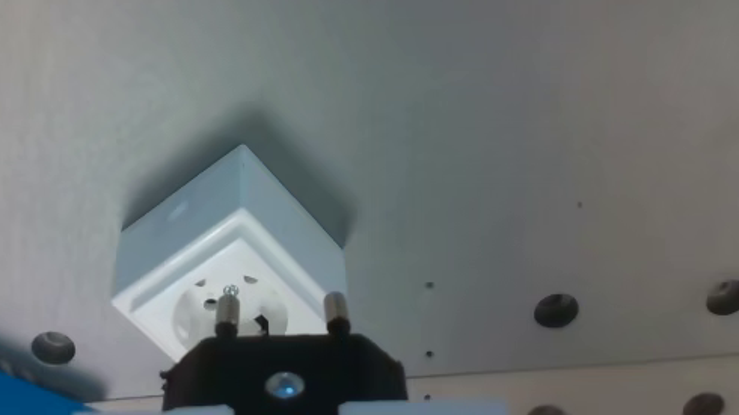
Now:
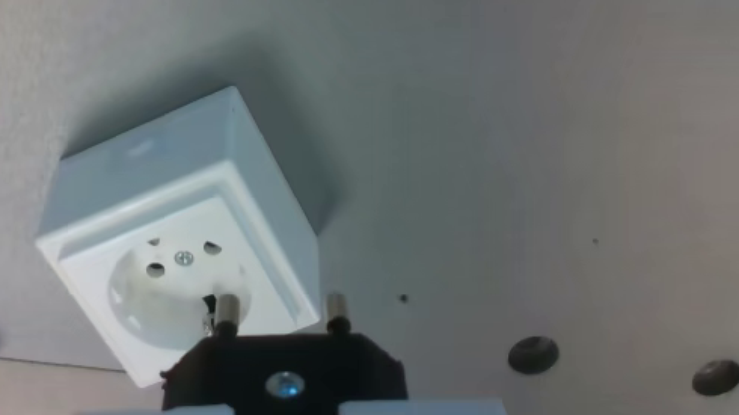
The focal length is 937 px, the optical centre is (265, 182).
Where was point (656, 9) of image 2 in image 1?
[572, 6]
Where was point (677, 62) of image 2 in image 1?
[604, 44]
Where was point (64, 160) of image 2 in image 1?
[124, 231]
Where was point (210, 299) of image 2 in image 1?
[261, 319]
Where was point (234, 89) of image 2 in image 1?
[243, 147]
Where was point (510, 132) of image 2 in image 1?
[479, 130]
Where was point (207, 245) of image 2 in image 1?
[245, 277]
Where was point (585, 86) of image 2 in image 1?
[531, 80]
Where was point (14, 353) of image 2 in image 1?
[122, 394]
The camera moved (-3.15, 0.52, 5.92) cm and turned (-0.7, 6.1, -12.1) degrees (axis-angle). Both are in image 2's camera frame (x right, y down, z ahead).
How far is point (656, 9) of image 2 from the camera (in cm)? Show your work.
In image 1: (572, 6)
Lens distortion: small
With the camera's turn undone = (572, 6) rotated by (0.7, -6.1, 12.1) degrees = (496, 56)
Disparity in x = 496 - 656 = -160 px
Pixels from centre = 496 - 265 = 231 px
Depth = (focal length · move right - pixels from centre · move ahead) / disparity = (937 · (-3.15) - 231 · 5.92) / (-160) = (-2951.55 - 1367.52) / (-160) = -4319.07 / (-160) = 27.0 cm
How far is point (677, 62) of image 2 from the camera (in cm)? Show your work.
In image 1: (604, 44)
Lens distortion: small
With the camera's turn undone = (604, 44) rotated by (0.7, -6.1, 12.1) degrees = (518, 99)
Disparity in x = 518 - 677 = -159 px
Pixels from centre = 518 - 265 = 253 px
Depth = (focal length · move right - pixels from centre · move ahead) / disparity = (937 · (-3.15) - 253 · 5.92) / (-159) = (-2951.55 - 1497.76) / (-159) = -4449.31 / (-159) = 28.0 cm
